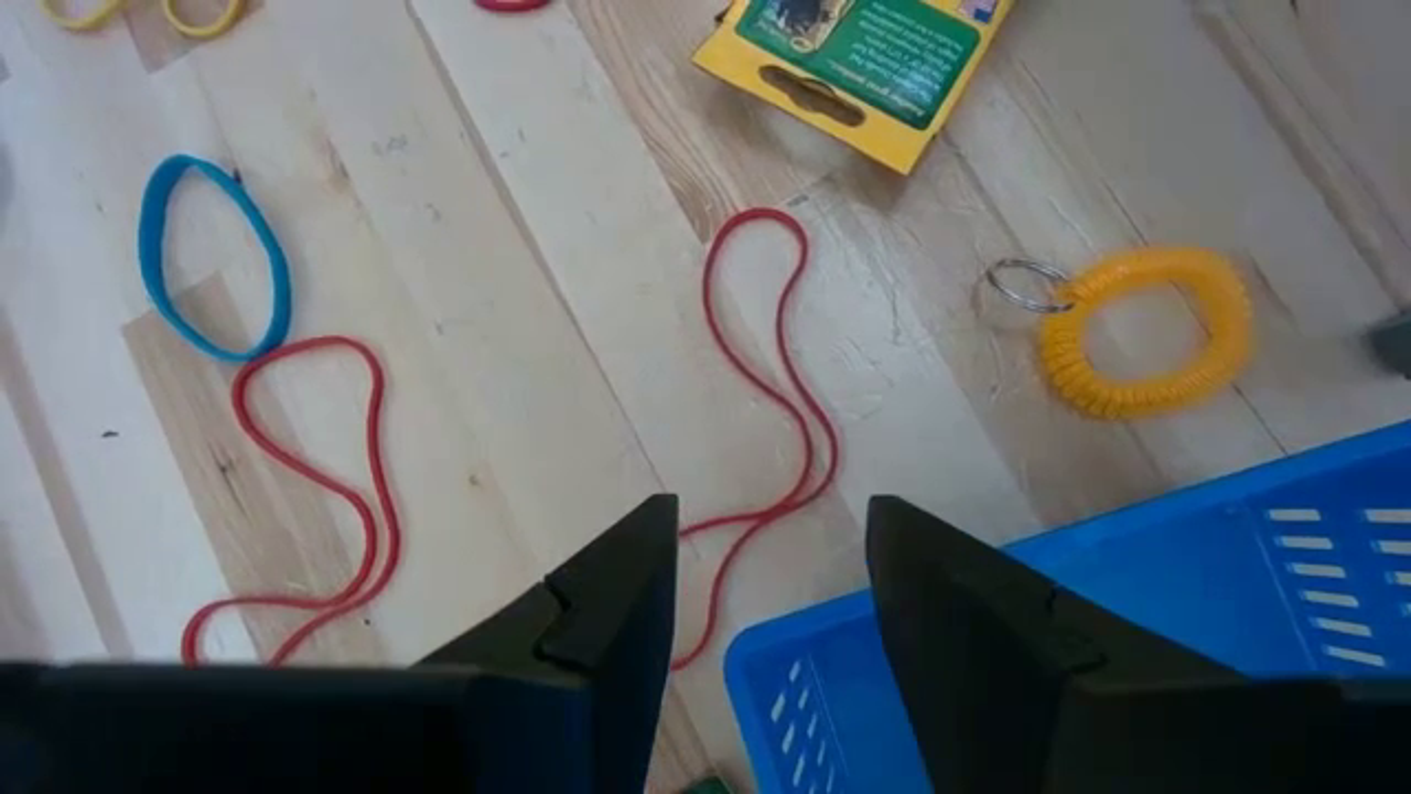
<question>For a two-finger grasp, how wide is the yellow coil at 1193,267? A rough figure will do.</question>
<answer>5 cm</answer>
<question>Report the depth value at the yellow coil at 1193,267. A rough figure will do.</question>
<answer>19 cm</answer>
